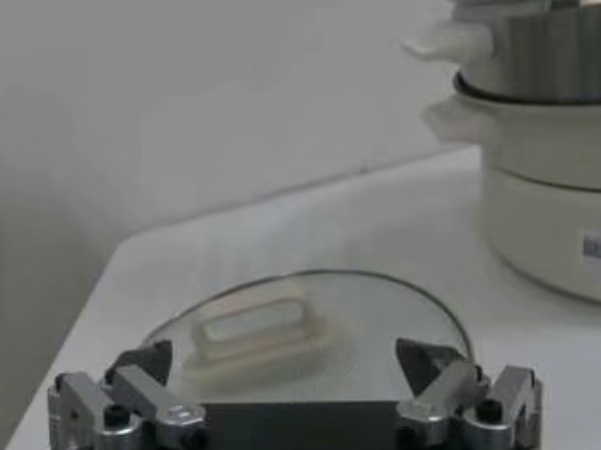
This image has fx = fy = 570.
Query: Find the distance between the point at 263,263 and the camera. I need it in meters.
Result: 0.59 m, roughly.
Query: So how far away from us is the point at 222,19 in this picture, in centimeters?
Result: Maybe 69 cm.
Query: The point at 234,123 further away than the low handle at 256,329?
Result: yep
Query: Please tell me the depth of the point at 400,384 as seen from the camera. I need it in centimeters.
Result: I'd say 38 cm.
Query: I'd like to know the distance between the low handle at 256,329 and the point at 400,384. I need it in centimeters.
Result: I get 10 cm.
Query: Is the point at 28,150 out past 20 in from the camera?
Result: yep
